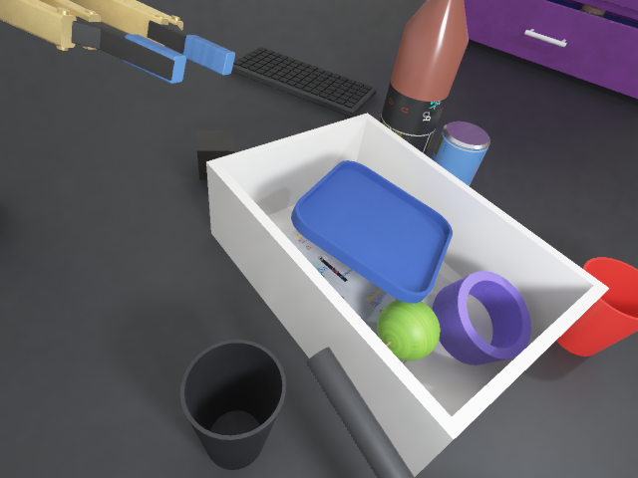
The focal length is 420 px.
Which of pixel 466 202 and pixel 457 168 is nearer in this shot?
pixel 466 202

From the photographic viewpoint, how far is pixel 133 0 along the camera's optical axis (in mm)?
253

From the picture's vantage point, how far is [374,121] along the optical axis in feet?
2.009

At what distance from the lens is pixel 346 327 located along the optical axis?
0.377 metres

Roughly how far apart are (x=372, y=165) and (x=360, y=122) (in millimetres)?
68

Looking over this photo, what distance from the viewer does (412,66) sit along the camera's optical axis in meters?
0.577

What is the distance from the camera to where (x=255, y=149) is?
527 mm

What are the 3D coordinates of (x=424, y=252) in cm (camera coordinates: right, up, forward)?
(12.4, -1.6, 49.9)

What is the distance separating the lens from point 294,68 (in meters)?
0.931

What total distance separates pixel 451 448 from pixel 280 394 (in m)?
0.209

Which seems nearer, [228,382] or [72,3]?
[72,3]

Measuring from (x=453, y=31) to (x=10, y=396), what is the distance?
2.098 feet

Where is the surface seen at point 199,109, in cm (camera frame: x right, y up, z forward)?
(-22.3, 24.4, 79.6)

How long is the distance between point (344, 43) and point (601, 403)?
3.183 ft

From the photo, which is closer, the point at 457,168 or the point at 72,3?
the point at 72,3

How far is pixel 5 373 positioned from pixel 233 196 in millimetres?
285

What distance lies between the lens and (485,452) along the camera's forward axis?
0.427m

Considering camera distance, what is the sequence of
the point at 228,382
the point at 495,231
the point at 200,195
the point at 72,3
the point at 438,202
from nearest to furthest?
the point at 72,3, the point at 228,382, the point at 495,231, the point at 438,202, the point at 200,195

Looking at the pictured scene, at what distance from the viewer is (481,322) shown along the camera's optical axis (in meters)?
0.536

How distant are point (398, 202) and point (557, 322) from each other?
9.17 inches

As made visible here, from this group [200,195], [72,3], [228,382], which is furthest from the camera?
[200,195]

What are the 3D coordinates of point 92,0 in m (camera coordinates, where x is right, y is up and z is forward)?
(-0.127, 0.133, 0.237)

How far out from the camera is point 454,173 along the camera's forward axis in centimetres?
65.9
